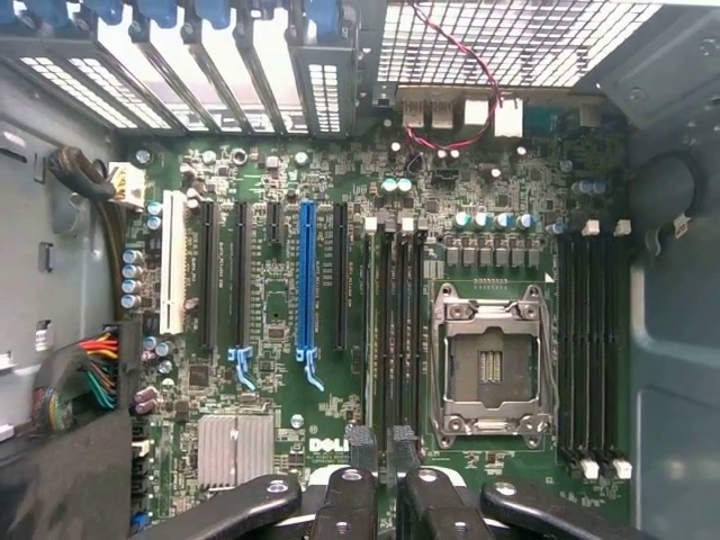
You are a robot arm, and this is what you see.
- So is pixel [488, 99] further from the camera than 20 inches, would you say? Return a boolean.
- False
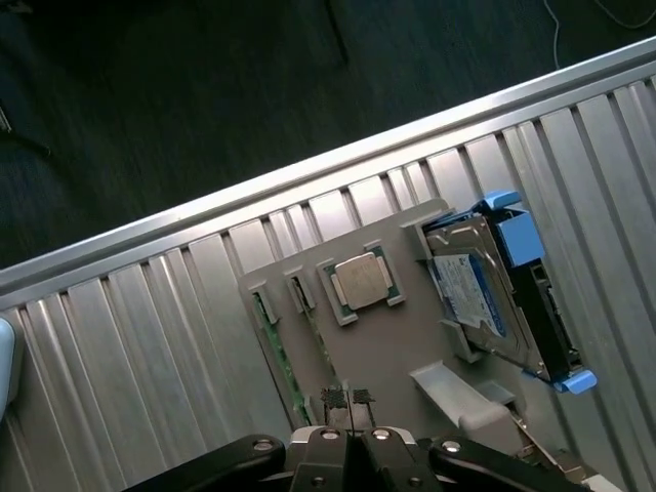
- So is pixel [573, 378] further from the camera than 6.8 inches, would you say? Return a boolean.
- True
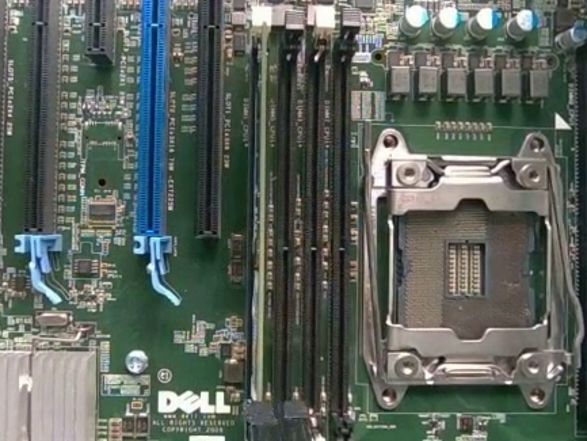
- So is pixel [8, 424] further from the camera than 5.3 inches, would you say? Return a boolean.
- True
